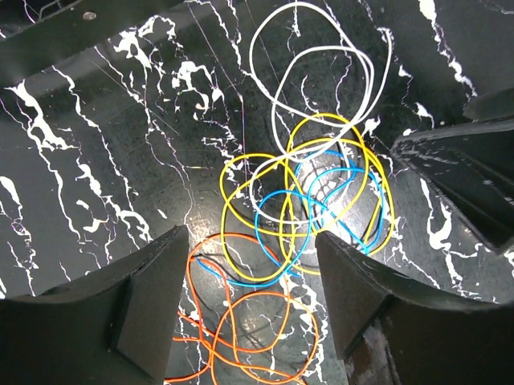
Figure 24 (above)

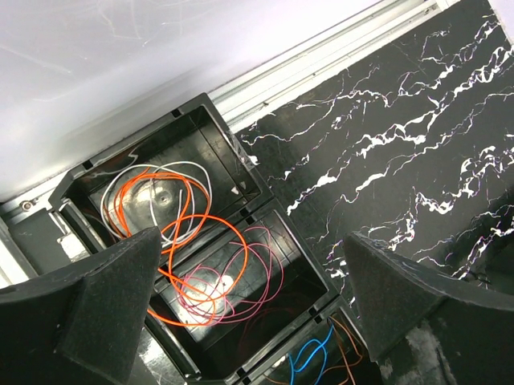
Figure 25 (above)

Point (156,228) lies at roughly 14 cm from the camera.
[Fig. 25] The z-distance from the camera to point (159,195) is 35 cm.
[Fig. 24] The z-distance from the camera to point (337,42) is 24 cm.
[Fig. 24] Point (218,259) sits 27 cm from the camera.
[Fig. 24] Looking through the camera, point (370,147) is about 25 cm away.
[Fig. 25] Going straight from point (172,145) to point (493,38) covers 53 cm.
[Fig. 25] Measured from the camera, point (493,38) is 49 cm away.
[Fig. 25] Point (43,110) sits 23 cm from the camera.
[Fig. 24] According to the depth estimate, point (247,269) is 27 cm from the camera.
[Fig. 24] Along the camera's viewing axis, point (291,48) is 24 cm out.
